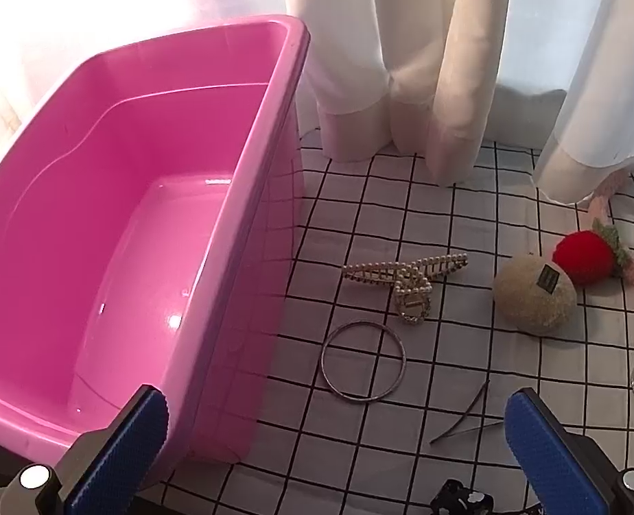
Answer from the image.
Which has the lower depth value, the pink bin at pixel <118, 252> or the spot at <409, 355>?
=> The spot at <409, 355>
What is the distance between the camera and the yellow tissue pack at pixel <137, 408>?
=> I don't see a yellow tissue pack.
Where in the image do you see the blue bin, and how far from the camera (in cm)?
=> I can't tell, because I don't see any blue bin.
